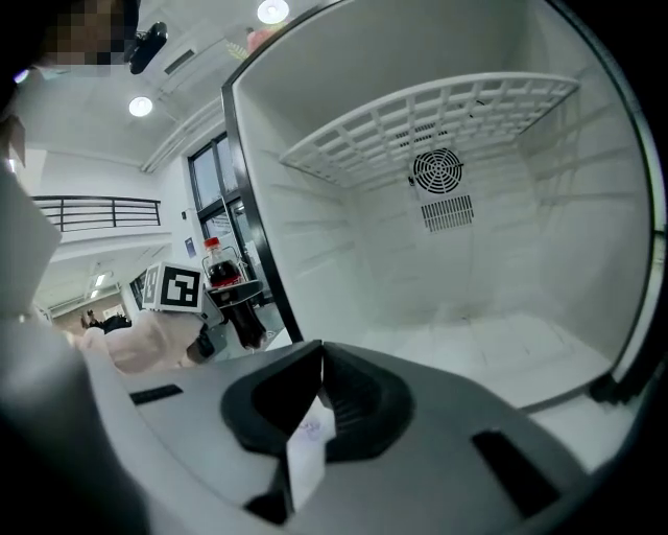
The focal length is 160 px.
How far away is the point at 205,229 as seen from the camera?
3.290 metres

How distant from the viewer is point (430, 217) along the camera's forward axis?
237 mm

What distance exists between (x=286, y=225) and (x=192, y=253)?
429.8 centimetres

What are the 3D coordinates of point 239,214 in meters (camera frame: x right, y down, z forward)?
(-1.944, -1.190, 3.212)

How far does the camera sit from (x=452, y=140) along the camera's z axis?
6.18 inches

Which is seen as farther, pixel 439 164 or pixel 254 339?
pixel 254 339

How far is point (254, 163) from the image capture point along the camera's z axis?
12.3 cm

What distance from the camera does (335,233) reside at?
0.757ft

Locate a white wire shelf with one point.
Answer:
(419, 115)

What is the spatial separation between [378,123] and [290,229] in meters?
0.138

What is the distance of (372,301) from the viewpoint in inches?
12.05

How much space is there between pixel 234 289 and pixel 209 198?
14.126 feet

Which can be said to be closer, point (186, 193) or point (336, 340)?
point (336, 340)

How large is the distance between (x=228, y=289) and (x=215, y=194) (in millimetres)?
4183

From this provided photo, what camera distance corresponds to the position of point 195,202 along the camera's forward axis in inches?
123.88

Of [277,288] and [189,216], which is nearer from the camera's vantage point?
[277,288]

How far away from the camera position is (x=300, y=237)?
0.160 m

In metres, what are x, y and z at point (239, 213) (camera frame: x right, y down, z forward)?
(-1.944, -1.214, 3.208)
